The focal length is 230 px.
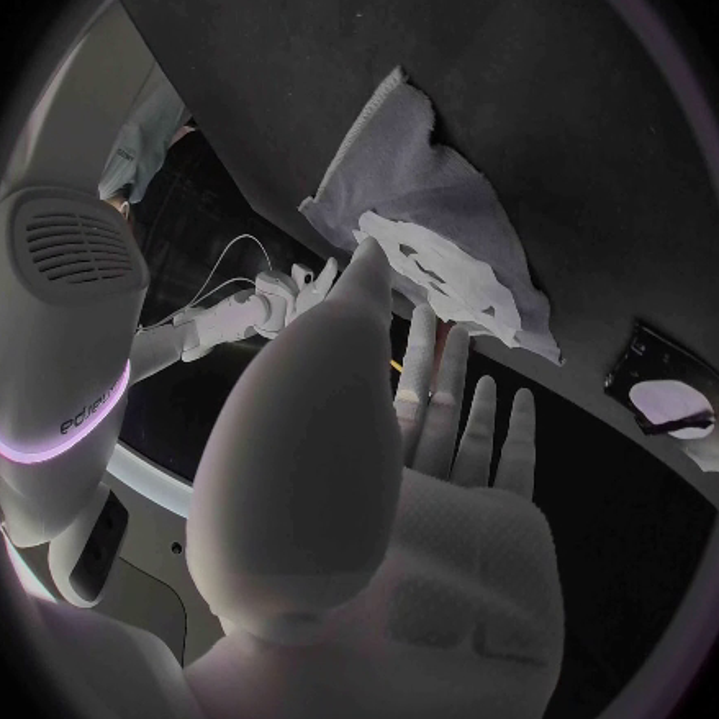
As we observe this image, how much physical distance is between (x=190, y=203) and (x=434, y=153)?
1.47 m

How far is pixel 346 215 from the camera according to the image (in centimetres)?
24.8

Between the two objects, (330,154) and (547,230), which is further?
(330,154)

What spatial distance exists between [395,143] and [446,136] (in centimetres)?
3.9

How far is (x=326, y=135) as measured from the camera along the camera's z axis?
0.419 feet

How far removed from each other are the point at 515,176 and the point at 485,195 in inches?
1.03

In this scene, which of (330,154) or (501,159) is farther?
(330,154)

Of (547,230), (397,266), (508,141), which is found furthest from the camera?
(397,266)

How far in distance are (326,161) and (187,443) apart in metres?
1.67

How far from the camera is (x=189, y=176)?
0.89m

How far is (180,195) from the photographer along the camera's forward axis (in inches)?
35.49

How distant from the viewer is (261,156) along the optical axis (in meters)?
0.21

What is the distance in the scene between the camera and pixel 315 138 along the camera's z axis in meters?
0.14

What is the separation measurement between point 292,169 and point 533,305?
267 mm

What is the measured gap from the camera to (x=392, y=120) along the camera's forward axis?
0.297 ft

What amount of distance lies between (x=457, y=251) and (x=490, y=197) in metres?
0.07

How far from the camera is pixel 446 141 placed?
8.2cm

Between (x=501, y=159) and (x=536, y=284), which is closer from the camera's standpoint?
(x=501, y=159)

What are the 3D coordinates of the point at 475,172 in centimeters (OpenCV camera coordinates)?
(5.8, -7.5, 8.8)

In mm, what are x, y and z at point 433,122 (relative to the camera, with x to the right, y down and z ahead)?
(33, -86, 75)

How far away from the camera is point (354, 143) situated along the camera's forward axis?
12.2 centimetres

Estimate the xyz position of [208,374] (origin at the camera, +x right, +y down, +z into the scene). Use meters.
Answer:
(-0.937, 0.073, 1.197)

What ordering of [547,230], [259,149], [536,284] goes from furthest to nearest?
1. [259,149]
2. [536,284]
3. [547,230]
